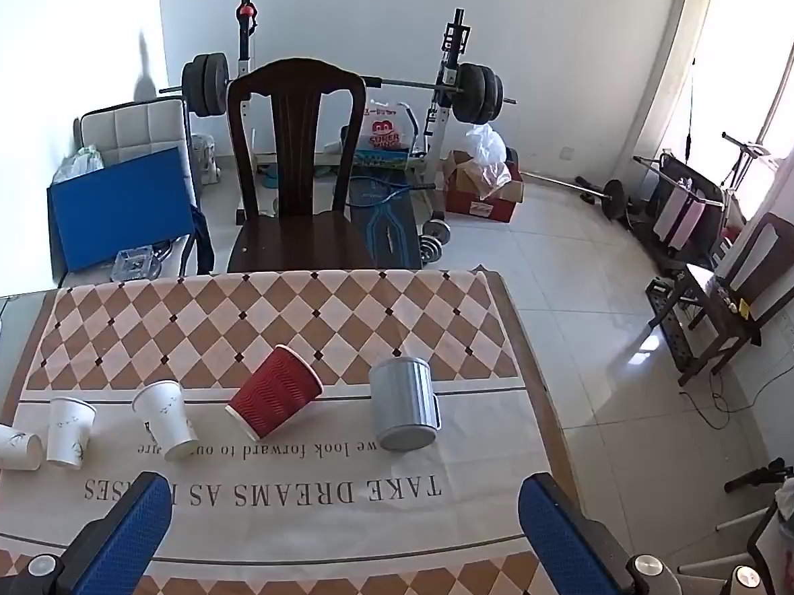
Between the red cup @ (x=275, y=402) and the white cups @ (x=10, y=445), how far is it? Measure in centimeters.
40.5
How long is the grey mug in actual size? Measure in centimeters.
12.5
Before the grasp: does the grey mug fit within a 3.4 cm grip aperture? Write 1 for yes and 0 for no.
0
